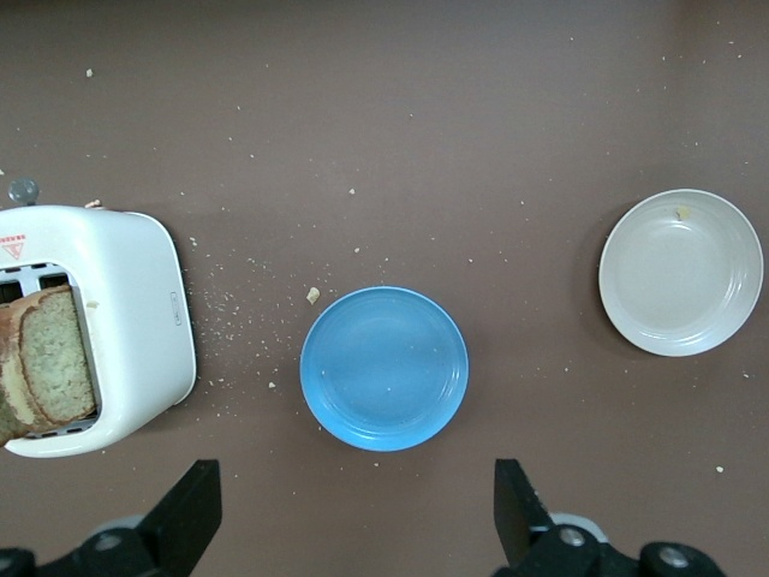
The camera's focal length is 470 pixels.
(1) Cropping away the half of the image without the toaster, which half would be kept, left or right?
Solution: left
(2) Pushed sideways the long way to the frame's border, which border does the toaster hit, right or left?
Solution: right
